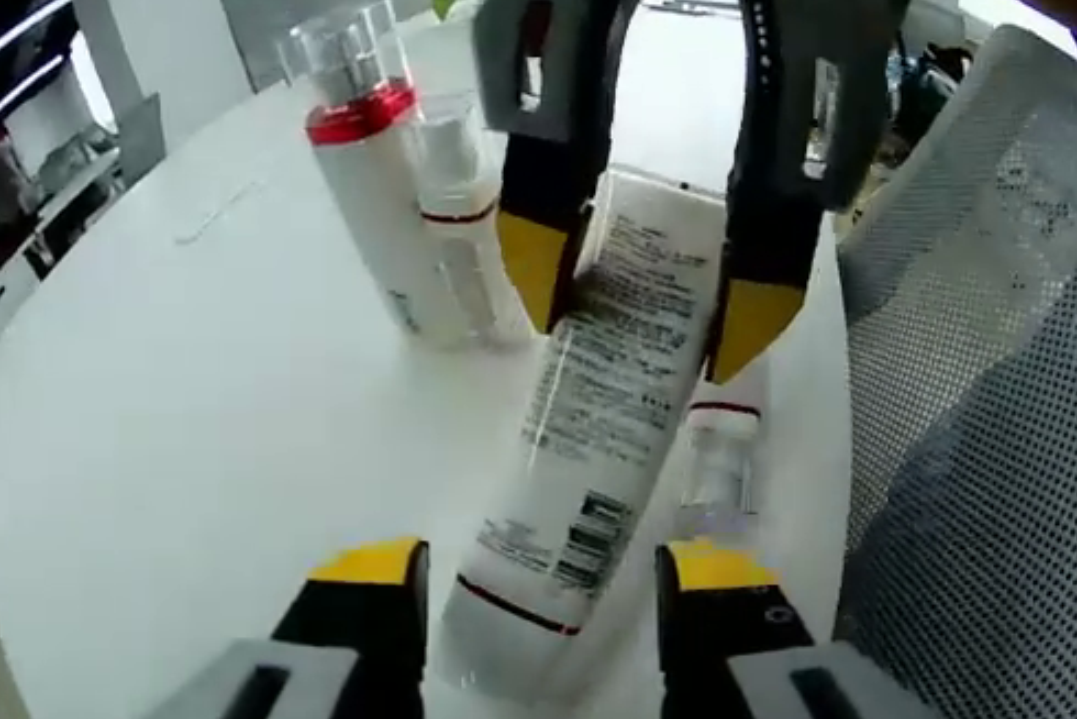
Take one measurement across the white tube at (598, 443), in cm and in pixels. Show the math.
Actual size ≈ 3.9 cm
Opposite edges: (528, 416), (659, 467)
Size in the image = √((659 − 528)² + (467 − 416)²) = 141 px
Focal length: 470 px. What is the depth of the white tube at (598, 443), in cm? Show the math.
Distance from the camera = focal length × actual size ÷ size in the image = 470 × 3.9 ÷ 141 = 13.0 cm
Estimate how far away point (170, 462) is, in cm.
20.0
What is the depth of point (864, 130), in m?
0.071
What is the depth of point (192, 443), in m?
0.208
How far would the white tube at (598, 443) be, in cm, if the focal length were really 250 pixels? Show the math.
Distance from the camera = focal length × actual size ÷ size in the image = 250 × 3.9 ÷ 141 = 6.9 cm
